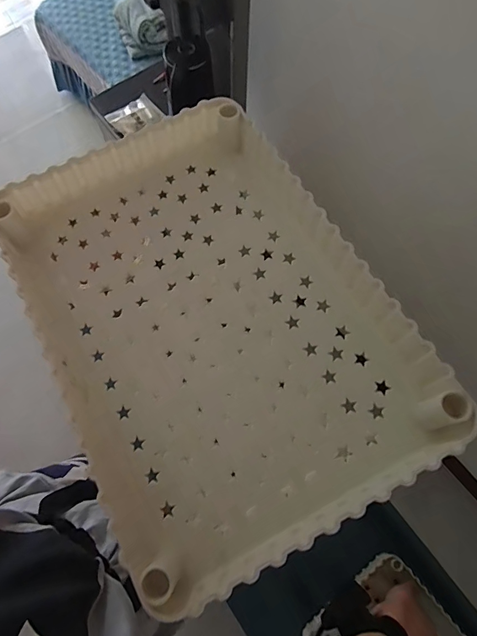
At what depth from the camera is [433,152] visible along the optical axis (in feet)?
2.998

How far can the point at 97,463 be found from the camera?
8.59 inches

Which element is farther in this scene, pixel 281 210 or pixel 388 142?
pixel 388 142

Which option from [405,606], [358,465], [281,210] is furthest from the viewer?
[405,606]

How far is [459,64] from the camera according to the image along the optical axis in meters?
0.833

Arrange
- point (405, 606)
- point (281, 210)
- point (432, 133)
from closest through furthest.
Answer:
1. point (281, 210)
2. point (405, 606)
3. point (432, 133)

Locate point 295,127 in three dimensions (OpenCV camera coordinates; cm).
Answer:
(13.9, -47.9, 101.4)

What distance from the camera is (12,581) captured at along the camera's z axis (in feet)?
0.980

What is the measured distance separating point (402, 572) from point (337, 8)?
107.0 centimetres

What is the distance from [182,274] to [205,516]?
16.0 cm

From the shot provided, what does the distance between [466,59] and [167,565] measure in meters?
1.020

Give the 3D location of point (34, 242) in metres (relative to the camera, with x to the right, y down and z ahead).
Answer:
(-0.153, -0.055, 0.276)

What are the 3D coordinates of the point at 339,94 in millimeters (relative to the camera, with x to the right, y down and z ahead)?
(230, -517, 948)

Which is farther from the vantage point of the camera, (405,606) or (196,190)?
(405,606)

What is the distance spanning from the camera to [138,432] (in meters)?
0.230

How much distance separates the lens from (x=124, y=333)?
0.844ft

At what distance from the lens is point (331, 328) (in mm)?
258

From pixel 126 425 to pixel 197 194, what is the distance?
0.180 meters

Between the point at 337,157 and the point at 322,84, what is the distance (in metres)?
0.164

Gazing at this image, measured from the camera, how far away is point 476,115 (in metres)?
0.854

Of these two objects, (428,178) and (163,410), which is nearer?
(163,410)

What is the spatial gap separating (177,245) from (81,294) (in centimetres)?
7.8

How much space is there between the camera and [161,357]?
0.253 metres
